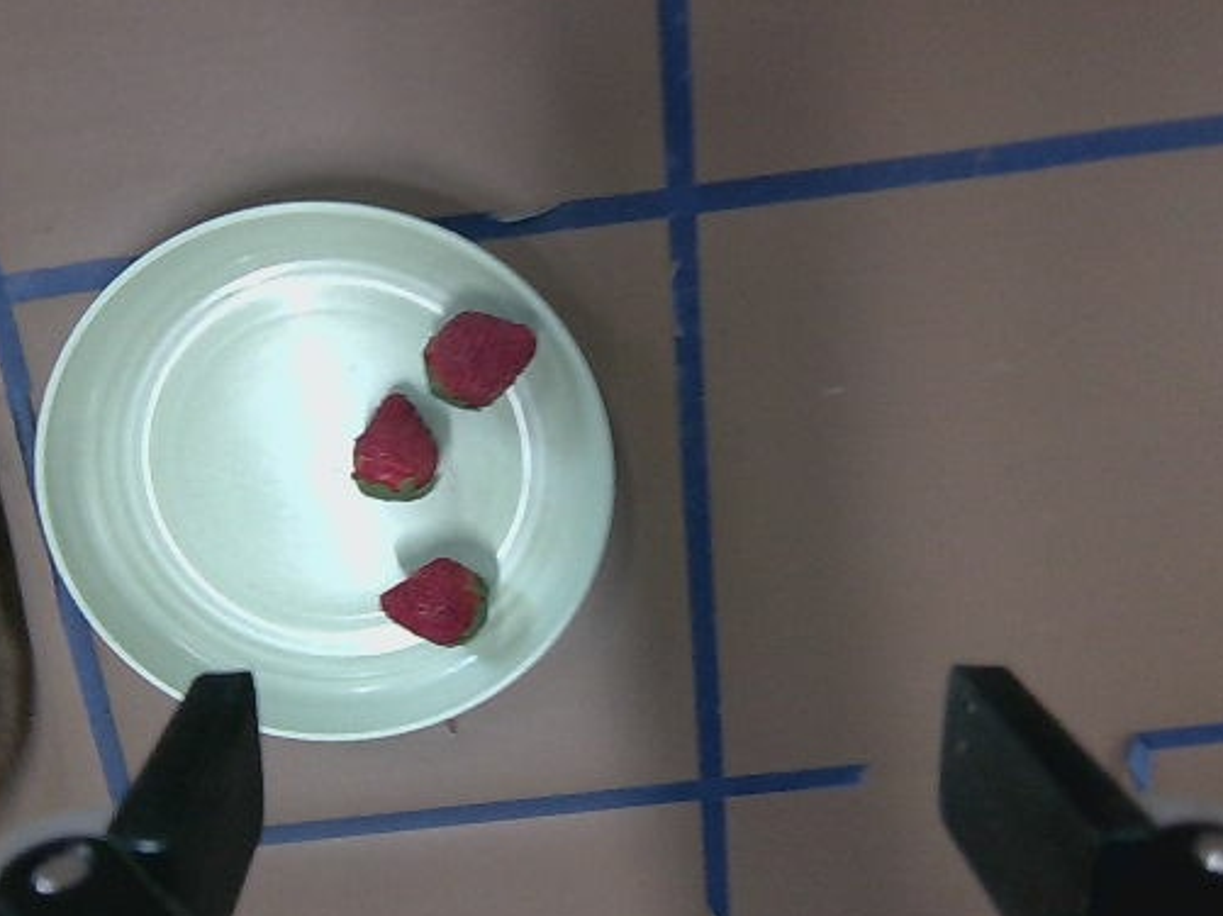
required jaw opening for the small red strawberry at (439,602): 1.1 inches
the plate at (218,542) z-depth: 16.3 inches
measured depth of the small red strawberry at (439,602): 15.7 inches
